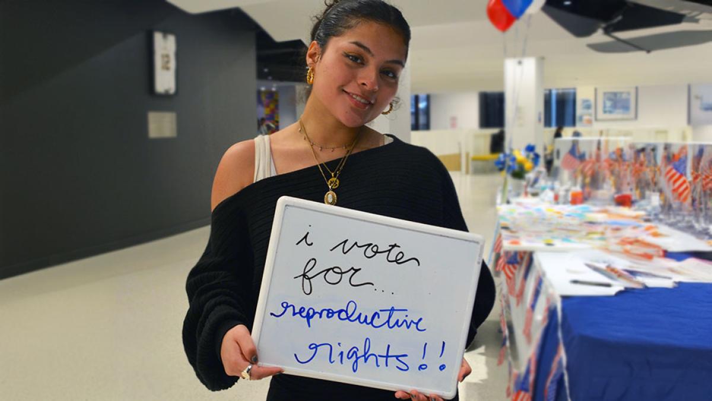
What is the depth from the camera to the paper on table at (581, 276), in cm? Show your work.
Edge pixels: (535, 253), (624, 289)
True span across the line of sight ≈ 26.6 cm
Span in pixels = √((624 - 535)² + (289 - 253)²) = 96 px
Focal length ≈ 590 px
Distance = focal length × true span / span in pixels = 590 × 26.6 / 96 = 163.5 cm
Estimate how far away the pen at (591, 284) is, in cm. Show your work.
Edge pixels: (570, 281), (611, 285)
True span across the line of sight ≈ 11.1 cm
Span in pixels = √((611 - 570)² + (285 - 281)²) = 41 px
Distance = focal length × true span / span in pixels = 590 × 11.1 / 41 = 159.7 cm
